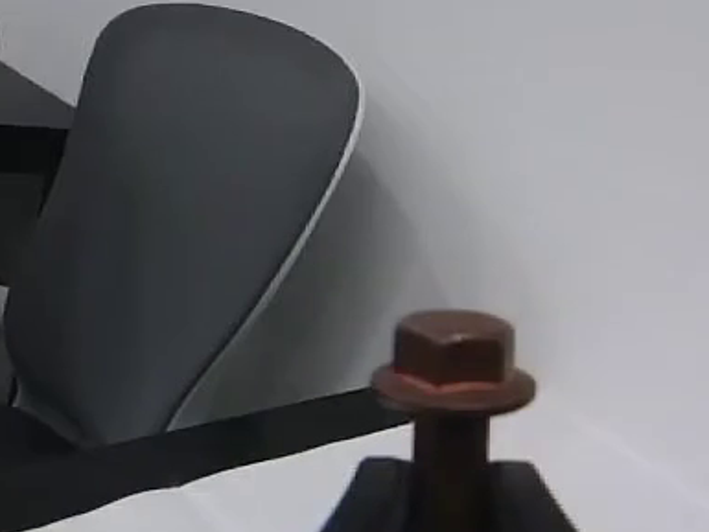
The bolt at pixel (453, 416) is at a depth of 10.0 cm.
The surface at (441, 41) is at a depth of 86.9 cm.
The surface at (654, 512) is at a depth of 68.1 cm.
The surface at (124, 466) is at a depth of 60.1 cm.
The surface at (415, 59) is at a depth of 89.7 cm.
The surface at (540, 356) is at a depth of 83.9 cm.
